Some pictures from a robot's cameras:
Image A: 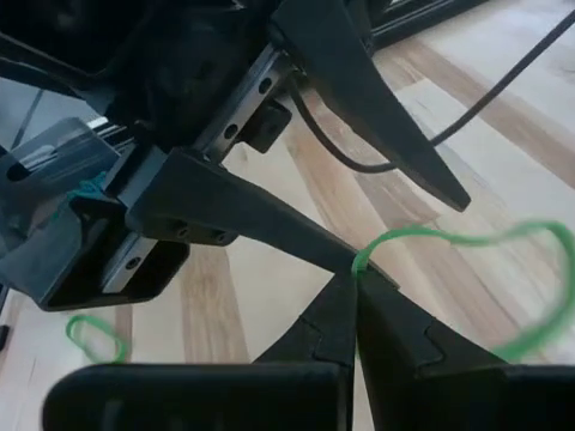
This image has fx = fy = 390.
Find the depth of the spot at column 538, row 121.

roughly 321 millimetres

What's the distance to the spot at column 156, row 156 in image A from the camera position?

roughly 128 millimetres

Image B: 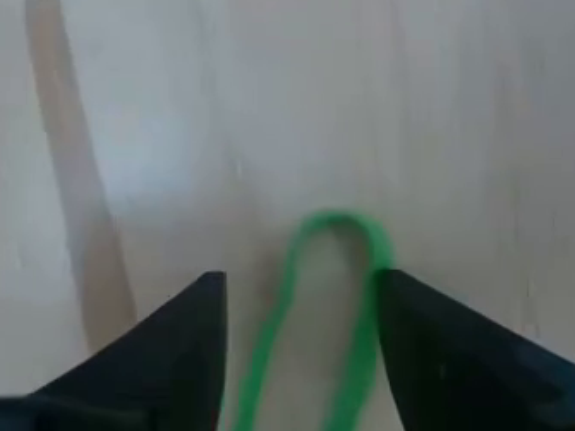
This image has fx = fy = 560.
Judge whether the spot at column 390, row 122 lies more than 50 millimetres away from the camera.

yes

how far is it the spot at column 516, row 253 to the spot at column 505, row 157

roughly 18 millimetres

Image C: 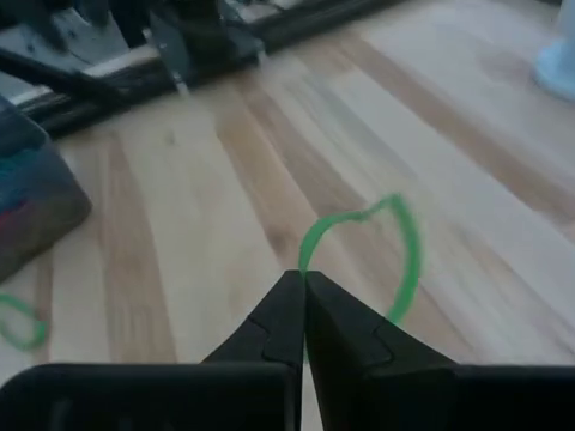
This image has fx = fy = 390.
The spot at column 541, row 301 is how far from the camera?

roughly 234 millimetres

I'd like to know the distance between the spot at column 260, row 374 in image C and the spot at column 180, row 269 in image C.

roughly 277 millimetres

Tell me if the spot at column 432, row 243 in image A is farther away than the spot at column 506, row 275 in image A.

yes

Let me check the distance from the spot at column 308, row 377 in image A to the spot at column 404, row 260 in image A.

roughly 257 millimetres

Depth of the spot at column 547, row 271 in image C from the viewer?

roughly 245 millimetres

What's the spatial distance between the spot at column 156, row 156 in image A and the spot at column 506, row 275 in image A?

roughly 225 millimetres

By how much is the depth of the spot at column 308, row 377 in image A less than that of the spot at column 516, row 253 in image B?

69 millimetres

